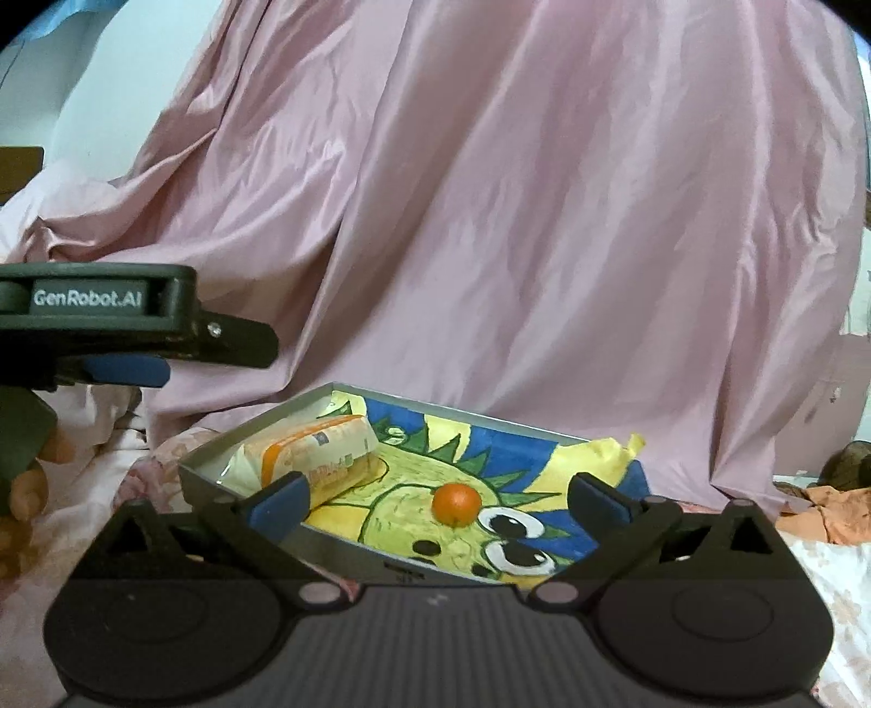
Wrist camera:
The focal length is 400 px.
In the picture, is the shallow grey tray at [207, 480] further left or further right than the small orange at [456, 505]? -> Left
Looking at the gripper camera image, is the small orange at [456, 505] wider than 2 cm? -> Yes
